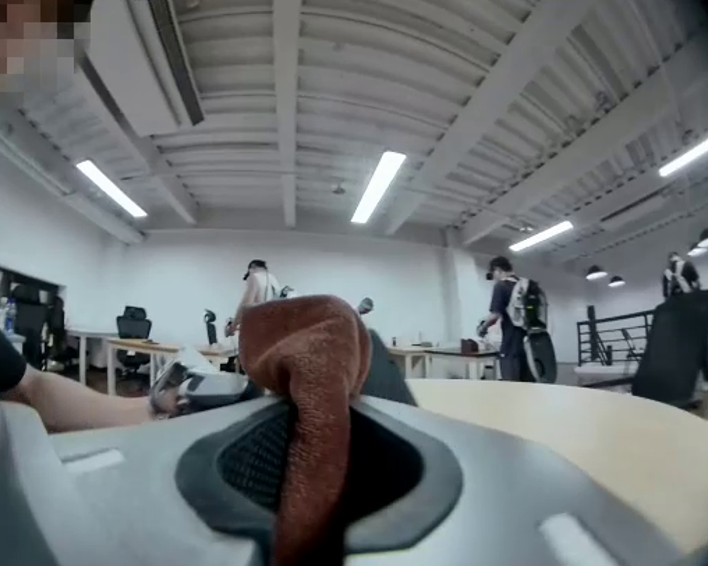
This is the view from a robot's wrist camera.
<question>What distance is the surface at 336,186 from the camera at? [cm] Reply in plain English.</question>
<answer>The surface at 336,186 appears at a camera distance of 221.8 cm.</answer>
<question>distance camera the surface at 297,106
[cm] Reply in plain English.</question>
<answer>Measured from the camera, the surface at 297,106 is 166.9 cm away.</answer>
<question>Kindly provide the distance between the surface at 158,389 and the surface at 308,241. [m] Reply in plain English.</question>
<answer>The distance of the surface at 158,389 from the surface at 308,241 is about 3.466 m.</answer>
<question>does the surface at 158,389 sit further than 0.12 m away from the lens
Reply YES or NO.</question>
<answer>YES</answer>
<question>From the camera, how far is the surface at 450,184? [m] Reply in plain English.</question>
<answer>The camera is separated from the surface at 450,184 by 2.891 m.</answer>
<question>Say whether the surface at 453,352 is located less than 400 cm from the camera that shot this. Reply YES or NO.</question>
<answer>YES</answer>
